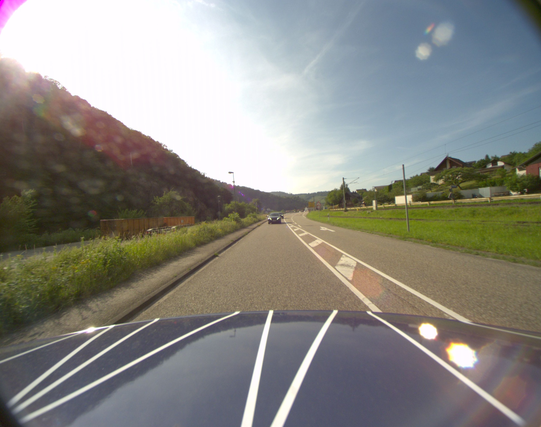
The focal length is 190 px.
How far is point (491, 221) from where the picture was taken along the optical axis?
12.1 meters

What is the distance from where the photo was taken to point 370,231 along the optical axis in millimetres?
12884

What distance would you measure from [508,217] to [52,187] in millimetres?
104619

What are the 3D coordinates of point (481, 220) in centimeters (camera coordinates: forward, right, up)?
(1334, 1472, -34)

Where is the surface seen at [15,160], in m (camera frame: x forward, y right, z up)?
(65.10, -87.62, 19.06)

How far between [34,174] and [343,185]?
96763 millimetres

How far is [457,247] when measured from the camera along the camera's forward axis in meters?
6.88

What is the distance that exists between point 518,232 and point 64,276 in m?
14.8

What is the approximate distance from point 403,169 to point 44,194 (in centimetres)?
9977

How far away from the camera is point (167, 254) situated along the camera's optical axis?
268 inches

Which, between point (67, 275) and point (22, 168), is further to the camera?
point (22, 168)

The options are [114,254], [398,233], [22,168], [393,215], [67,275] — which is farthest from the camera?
[22,168]

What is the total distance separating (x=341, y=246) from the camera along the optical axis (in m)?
9.21

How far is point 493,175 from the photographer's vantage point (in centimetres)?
5154

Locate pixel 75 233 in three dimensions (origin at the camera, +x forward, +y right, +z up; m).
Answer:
(23.56, -24.31, -2.23)

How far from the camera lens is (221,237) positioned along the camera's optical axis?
12.6 metres

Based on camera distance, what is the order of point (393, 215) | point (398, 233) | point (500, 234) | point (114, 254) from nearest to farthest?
point (114, 254)
point (500, 234)
point (398, 233)
point (393, 215)

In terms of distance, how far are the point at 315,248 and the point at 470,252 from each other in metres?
5.24

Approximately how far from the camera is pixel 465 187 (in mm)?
51521

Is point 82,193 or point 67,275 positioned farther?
point 82,193

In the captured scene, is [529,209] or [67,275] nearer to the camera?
[67,275]

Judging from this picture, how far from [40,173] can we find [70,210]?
1408 centimetres

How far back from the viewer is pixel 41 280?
11.2ft
